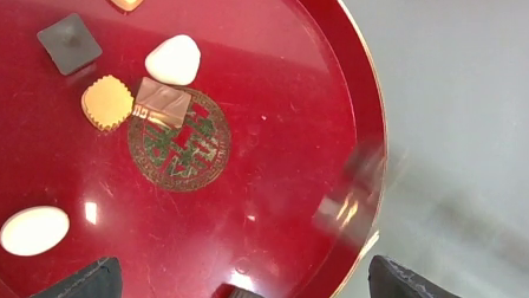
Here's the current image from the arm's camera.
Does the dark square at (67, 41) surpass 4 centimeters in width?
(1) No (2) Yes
1
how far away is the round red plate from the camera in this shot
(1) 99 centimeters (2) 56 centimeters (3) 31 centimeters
3
